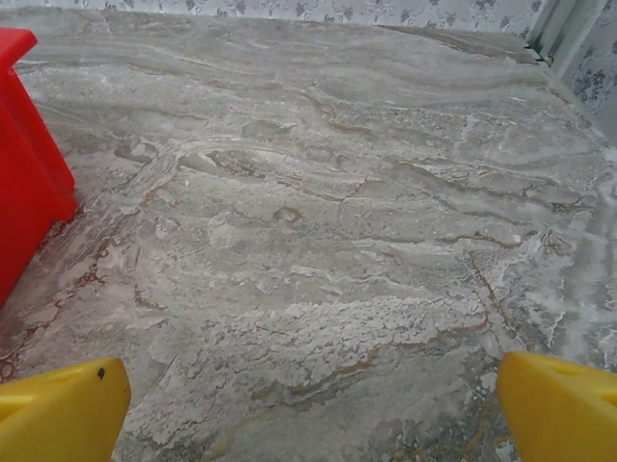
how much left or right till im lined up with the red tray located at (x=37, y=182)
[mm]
122 mm left.
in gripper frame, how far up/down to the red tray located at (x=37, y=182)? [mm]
21 mm up.
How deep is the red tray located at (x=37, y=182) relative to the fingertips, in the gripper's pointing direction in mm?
91 mm.
